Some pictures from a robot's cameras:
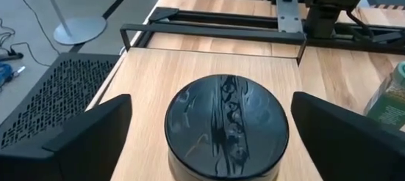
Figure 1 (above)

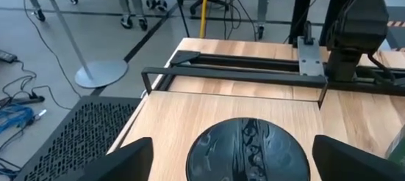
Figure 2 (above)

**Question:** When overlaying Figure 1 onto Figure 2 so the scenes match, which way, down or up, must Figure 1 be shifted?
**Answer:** down

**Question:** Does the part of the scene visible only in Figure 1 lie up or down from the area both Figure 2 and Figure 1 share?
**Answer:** down

